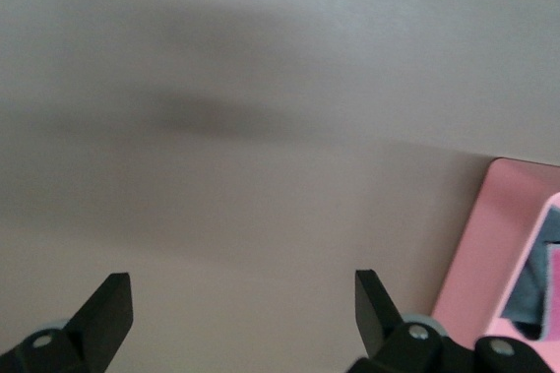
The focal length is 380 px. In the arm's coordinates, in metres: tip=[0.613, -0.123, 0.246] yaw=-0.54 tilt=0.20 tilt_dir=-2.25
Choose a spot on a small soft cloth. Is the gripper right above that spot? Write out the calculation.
Small soft cloth: at (544, 306)
Where the gripper would land: (263, 122)
Offset right in the picture ≈ 0.312 m
Offset up in the picture ≈ -0.203 m
Picture right, in the arm's axes = (cos(yaw), sin(yaw)) = (cos(-0.54), sin(-0.54)) = (0.858, -0.514)
Picture up, in the arm's axes = (-sin(yaw), cos(yaw)) = (0.514, 0.858)
Move = offset right × picture right + offset up × picture up = 0.312 × (0.858, -0.514) + (-0.203) × (0.514, 0.858) = (0.163, -0.335) m
Goal = tip + move = (0.613, -0.123) + (0.163, -0.335) = (0.776, -0.458) m
Distance to move = √(0.163² + (-0.335)²) = 0.373 m
Lined up (within 0.02 m)? 0.373 ≥ 0.02, so no
